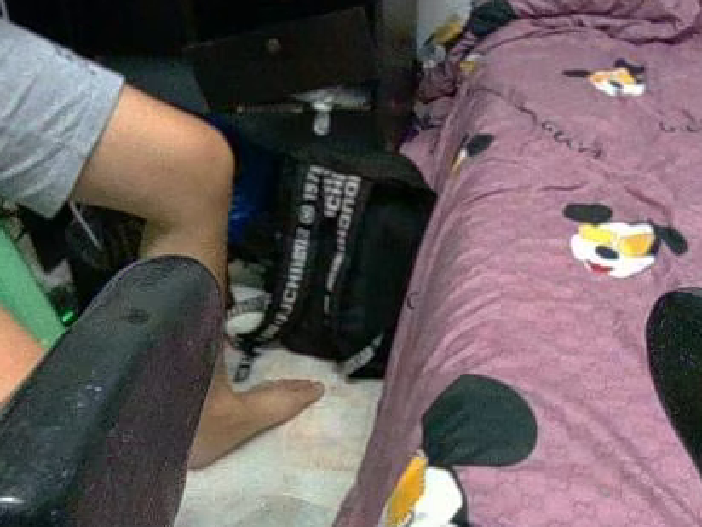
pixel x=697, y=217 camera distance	0.752 m
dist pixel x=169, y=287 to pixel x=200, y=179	0.773 m
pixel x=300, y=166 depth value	1.116 m
